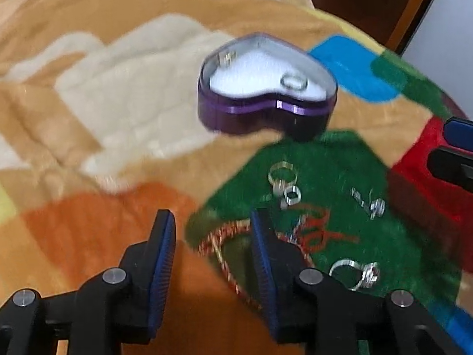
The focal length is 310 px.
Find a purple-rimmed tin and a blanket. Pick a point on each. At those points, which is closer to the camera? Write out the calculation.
Purple-rimmed tin: at (258, 80), depth ≈ 22.8 cm
Blanket: at (38, 125), depth ≈ 20.0 cm
Comparison: 20.0 < 22.8
Closer: blanket
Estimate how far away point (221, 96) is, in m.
0.194
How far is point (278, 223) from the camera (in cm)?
17.4
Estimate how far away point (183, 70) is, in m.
0.259
